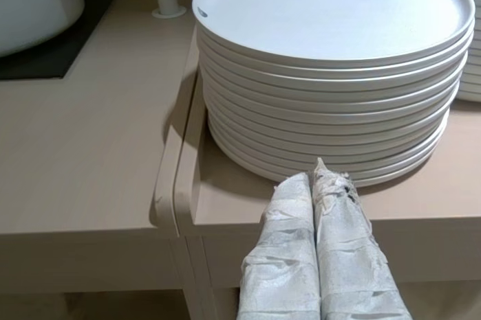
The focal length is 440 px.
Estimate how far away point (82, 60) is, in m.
0.585
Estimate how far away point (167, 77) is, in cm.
54.6
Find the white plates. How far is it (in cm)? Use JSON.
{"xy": [334, 63], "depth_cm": 30.2}
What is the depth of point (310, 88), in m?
0.313
